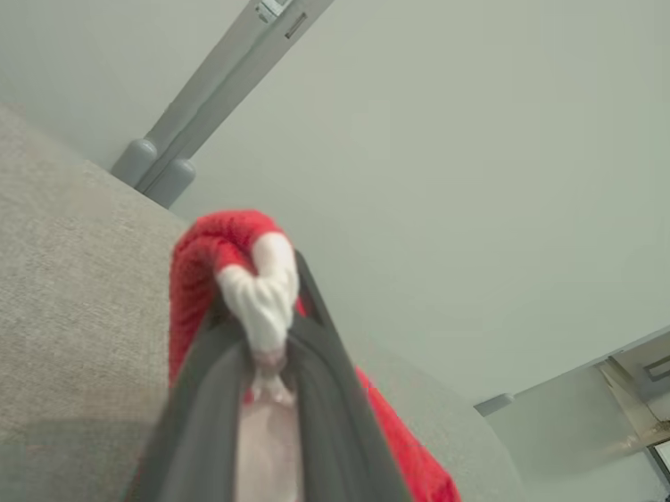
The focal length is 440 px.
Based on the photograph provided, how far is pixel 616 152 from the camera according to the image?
704 millimetres

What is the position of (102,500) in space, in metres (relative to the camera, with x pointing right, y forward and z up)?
(-0.093, 0.164, -0.102)

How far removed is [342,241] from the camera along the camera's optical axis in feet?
2.474

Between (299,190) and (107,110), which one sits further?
(299,190)

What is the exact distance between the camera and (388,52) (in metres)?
0.554

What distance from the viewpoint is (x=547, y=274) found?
87.0 centimetres

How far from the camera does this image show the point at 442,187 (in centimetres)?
70.6

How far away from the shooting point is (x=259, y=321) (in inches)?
3.16

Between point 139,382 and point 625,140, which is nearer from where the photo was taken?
point 139,382

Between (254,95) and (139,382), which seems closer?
(139,382)

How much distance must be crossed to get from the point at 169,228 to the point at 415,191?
1.515 ft

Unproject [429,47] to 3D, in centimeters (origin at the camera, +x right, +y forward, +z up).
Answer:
(11.5, 55.9, 25.2)

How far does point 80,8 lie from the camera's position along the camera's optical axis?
449mm

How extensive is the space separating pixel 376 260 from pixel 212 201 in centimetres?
30.6

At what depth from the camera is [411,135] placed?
636 mm

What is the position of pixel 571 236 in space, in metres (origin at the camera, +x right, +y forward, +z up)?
(0.392, 0.811, 0.025)

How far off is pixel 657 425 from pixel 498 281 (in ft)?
12.618

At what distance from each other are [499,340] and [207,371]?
100.0 cm

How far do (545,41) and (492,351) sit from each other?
2.148 ft

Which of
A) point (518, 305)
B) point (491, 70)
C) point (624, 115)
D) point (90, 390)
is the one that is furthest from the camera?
point (518, 305)

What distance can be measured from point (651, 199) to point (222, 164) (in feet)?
2.230

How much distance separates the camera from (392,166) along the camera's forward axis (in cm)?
66.6

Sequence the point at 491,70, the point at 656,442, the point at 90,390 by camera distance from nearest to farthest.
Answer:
1. the point at 90,390
2. the point at 491,70
3. the point at 656,442
